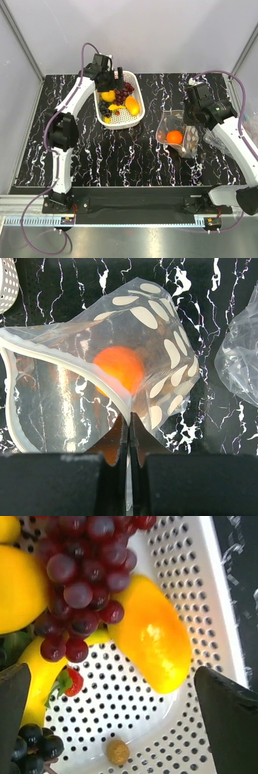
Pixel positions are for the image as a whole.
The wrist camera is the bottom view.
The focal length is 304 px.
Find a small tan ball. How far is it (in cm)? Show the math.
Location: (116, 752)
Opposite edges: (118, 740), (118, 765)
Span in pixels = 765 - 740 = 25 px
True span ≈ 2.4 cm
Depth = focal length × true span / span in pixels = 304 × 2.4 / 25 = 29.2 cm
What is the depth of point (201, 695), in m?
0.139
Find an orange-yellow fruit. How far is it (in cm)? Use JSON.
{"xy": [154, 637], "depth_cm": 26.1}
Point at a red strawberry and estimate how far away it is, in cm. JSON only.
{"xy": [74, 682], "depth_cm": 28.0}
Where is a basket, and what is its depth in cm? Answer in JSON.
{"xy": [209, 582], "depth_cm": 24.6}
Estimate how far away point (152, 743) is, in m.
0.324
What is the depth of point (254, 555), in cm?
35.3
